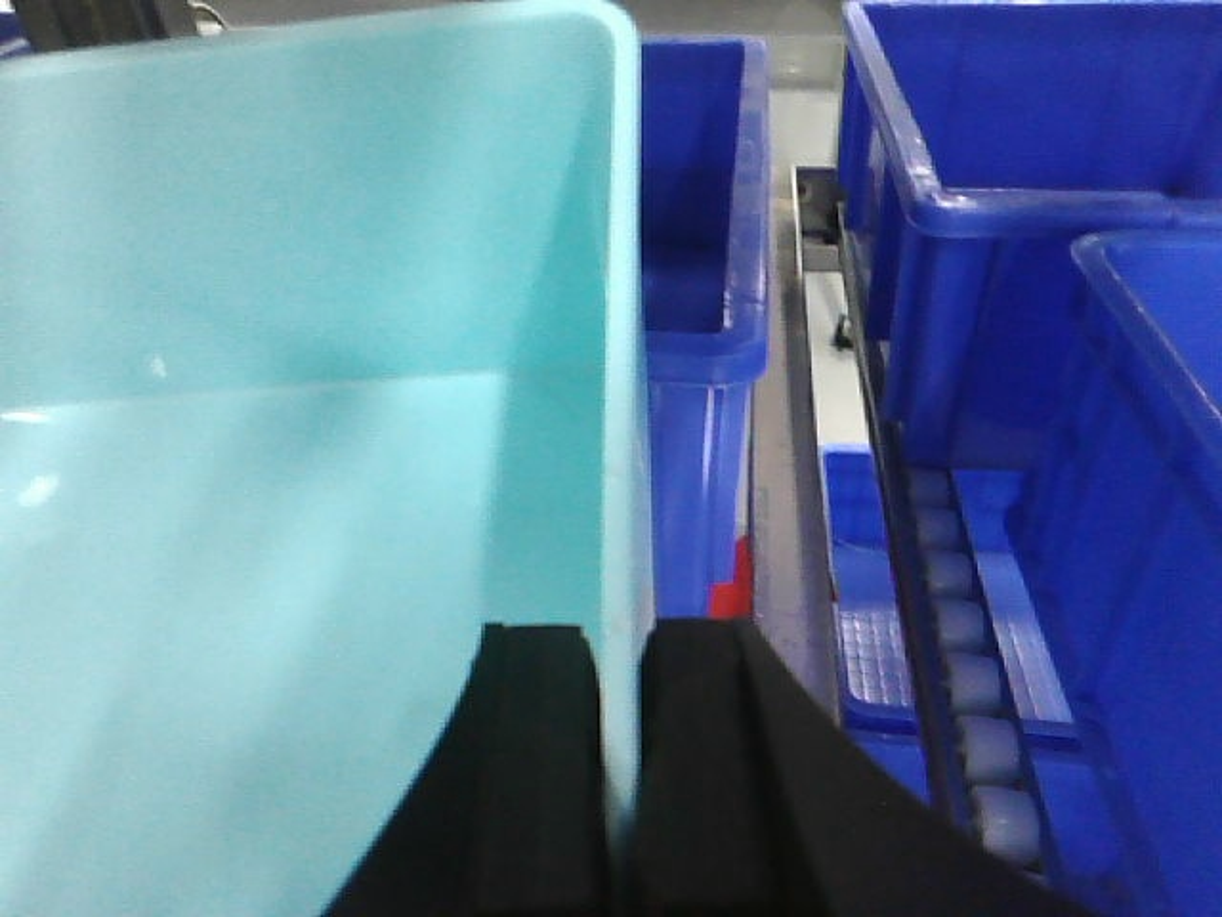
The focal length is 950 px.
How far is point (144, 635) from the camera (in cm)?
20.5
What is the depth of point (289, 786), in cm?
18.3
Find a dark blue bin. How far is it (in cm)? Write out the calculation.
Pixel: (1117, 514)
Edge pixels: (1116, 234), (1116, 810)
Apparent size = 810 − 234 = 576 px
Physical size ≈ 23.6 cm
Distance from the camera = focal length × physical size / apparent size = 950 × 23.6 / 576 = 38.9 cm
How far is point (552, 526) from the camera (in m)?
0.211
